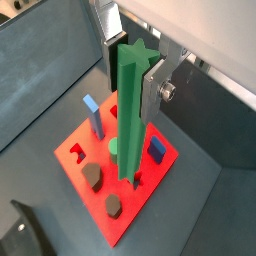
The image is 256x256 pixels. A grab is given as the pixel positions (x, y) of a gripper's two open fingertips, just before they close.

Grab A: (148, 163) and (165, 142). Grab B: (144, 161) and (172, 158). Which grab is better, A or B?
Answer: A

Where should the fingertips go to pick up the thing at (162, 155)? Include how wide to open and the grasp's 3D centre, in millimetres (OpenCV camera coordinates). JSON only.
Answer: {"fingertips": [[145, 160], [166, 143]], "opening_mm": 62, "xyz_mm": [76, 44, 380]}

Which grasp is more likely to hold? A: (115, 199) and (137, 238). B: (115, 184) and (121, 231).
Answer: B

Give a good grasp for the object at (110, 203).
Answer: [[102, 216], [124, 200]]

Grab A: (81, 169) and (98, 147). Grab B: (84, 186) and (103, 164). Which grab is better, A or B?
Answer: B

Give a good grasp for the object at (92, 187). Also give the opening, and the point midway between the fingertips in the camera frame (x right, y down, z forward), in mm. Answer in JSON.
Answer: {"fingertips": [[83, 187], [105, 167]], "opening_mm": 60, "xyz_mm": [-70, 86, 359]}

